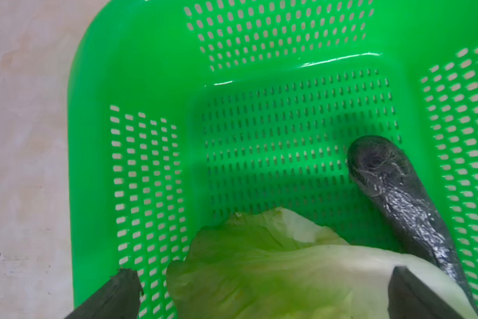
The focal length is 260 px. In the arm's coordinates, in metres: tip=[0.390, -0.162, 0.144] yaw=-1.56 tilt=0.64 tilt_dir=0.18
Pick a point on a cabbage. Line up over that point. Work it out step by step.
Cabbage: at (280, 294)
Spot straight below the gripper: (272, 237)
Offset right in the picture ≈ 0.007 m
Offset up in the picture ≈ -0.019 m
Picture right, in the arm's axes = (cos(yaw), sin(yaw)) = (cos(-1.56), sin(-1.56)) = (0.011, -1.000)
Picture up, in the arm's axes = (-sin(yaw), cos(yaw)) = (1.000, 0.011)
Move = offset right · picture right + offset up · picture up = 0.007 · (0.011, -1.000) + (-0.019) · (1.000, 0.011) = (-0.019, -0.007) m
New position = tip + move = (0.390, -0.162) + (-0.019, -0.007) = (0.371, -0.169) m
Distance to move = √((-0.019)² + (-0.007)²) = 0.02025 m
Lined up before moving (within 0.02 m)? 0.02025 ≥ 0.02, so no
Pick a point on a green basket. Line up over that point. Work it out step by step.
Green basket: at (389, 26)
Spot straight below the gripper: (272, 237)
Offset right in the picture ≈ 0.092 m
Offset up in the picture ≈ 0.146 m
Picture right, in the arm's axes = (cos(yaw), sin(yaw)) = (cos(-1.56), sin(-1.56)) = (0.011, -1.000)
Picture up, in the arm's axes = (-sin(yaw), cos(yaw)) = (1.000, 0.011)
Move = offset right · picture right + offset up · picture up = 0.092 · (0.011, -1.000) + 0.146 · (1.000, 0.011) = (0.147, -0.090) m
New position = tip + move = (0.390, -0.162) + (0.147, -0.090) = (0.537, -0.252) m
Distance to move = √(0.147² + (-0.090)²) = 0.172 m
Lined up before moving (within 0.02 m)? 0.172 ≥ 0.02, so no
